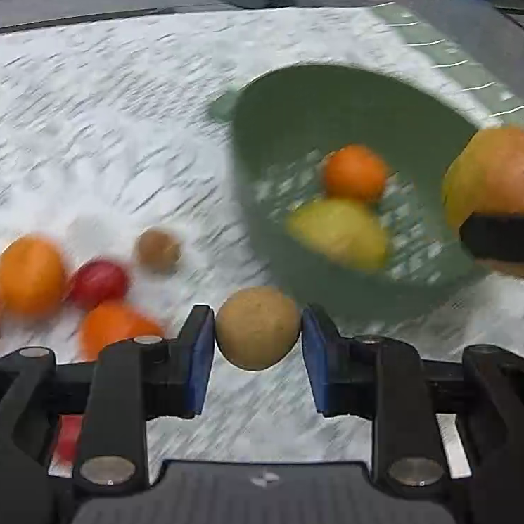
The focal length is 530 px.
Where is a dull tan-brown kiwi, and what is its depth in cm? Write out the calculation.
Position in the image: (259, 329)
Endpoints: (256, 286), (260, 371)
Size in the image = sqrt((260 - 256)^2 + (371 - 286)^2) = 85 px
Actual size: about 2.6 cm
Depth = focal length * actual size / size in the image = 530 * 2.6 / 85 = 16.2 cm
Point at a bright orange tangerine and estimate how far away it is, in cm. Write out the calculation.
Position in the image: (354, 172)
Endpoints: (323, 166), (387, 180)
Size in the image = sqrt((387 - 323)^2 + (180 - 166)^2) = 66 px
Actual size: about 4.7 cm
Depth = focal length * actual size / size in the image = 530 * 4.7 / 66 = 37.7 cm
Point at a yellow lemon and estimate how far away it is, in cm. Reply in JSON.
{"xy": [337, 232], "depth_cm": 28.8}
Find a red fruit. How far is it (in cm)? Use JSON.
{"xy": [98, 283], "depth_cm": 27.1}
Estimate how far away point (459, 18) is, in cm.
197.0
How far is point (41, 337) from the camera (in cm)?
26.5
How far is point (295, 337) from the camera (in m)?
0.157
